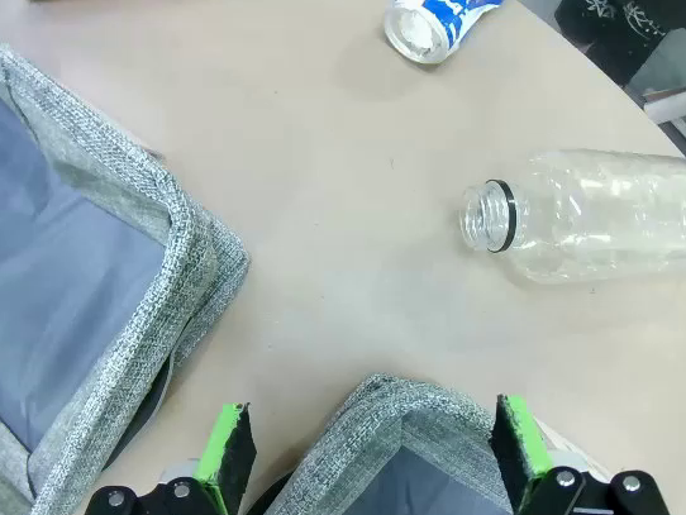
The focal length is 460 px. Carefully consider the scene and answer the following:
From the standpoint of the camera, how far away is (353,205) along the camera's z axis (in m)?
0.282

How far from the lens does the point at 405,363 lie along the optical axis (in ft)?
0.874

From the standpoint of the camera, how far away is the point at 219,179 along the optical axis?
0.276 meters

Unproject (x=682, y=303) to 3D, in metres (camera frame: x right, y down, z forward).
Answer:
(0.277, 0.034, 0.299)

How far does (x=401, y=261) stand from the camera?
27.9cm

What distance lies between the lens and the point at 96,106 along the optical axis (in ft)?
0.909

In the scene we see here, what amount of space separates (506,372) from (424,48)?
21.9cm

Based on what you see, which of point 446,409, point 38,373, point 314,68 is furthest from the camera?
point 314,68

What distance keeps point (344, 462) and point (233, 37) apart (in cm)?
28.4

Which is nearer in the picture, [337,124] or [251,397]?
[251,397]

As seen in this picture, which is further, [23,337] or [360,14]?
[360,14]

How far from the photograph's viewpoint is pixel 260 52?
29.7 centimetres

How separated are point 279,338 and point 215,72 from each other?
0.604 ft

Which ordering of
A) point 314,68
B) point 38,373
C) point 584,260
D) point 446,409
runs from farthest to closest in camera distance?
point 314,68 → point 584,260 → point 38,373 → point 446,409

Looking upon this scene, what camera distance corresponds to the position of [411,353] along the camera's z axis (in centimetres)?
26.8

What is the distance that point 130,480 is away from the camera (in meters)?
0.234

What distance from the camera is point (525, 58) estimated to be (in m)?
0.323

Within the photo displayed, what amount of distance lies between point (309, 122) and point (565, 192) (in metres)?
0.167

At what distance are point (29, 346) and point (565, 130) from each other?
403 millimetres

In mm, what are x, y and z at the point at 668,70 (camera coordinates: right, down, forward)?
(1180, -709, 1275)

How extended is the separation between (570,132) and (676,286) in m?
0.154

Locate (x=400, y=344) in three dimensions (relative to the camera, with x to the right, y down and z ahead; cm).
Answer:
(3.4, 5.2, 26.8)

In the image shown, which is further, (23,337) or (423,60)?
(423,60)
